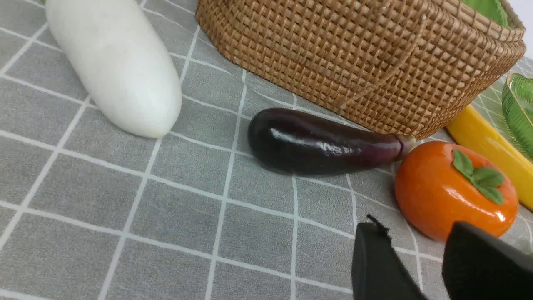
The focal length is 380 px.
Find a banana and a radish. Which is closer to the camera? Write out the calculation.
Banana: at (472, 131), depth ~ 39.1 cm
Radish: at (111, 45), depth ~ 21.8 cm
Compare the depths: 21.8 < 39.1
Closer: radish
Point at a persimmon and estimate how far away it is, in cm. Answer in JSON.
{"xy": [452, 186], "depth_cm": 26.1}
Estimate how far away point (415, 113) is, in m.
0.326
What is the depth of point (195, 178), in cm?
24.3
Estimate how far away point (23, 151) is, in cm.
20.4
